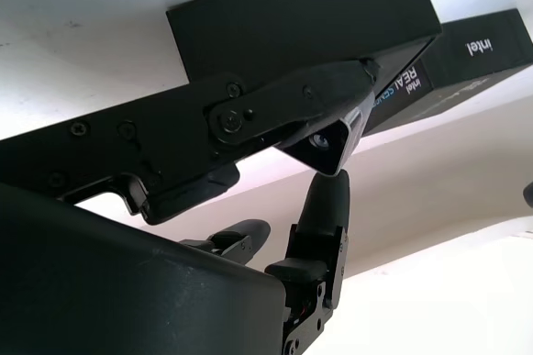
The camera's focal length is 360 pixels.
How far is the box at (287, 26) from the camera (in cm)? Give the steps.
Real span: about 9.5 cm
Opposite edges: (175, 41), (432, 8)
Span in pixels = sqrt((432 - 175)^2 + (41 - 8)^2) = 259 px
Distance = focal length * real span / span in pixels = 360 * 9.5 / 259 = 13.2 cm
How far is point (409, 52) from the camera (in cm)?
13.9
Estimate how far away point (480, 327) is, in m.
1.015
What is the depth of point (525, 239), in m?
1.028
